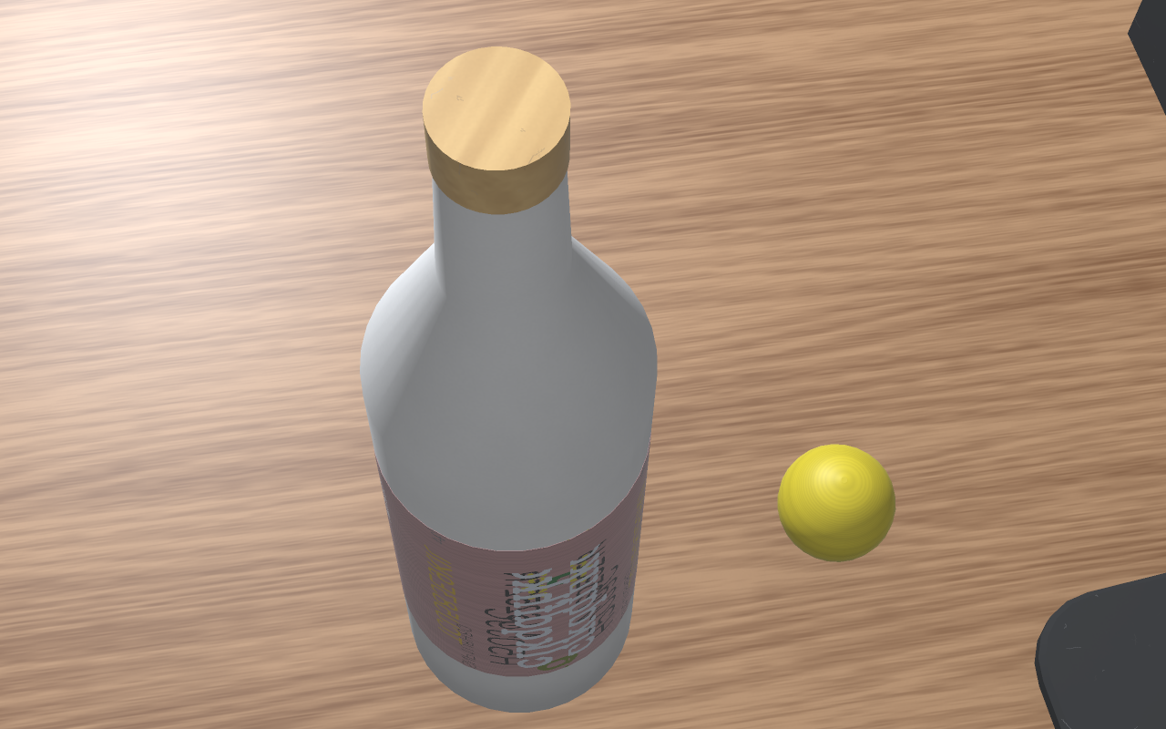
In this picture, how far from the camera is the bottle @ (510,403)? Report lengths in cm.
Looks like 45.9 centimeters.
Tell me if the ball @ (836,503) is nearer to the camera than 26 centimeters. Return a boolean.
False
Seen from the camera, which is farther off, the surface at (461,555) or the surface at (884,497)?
Probably the surface at (884,497).
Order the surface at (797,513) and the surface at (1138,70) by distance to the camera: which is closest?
That would be the surface at (797,513).
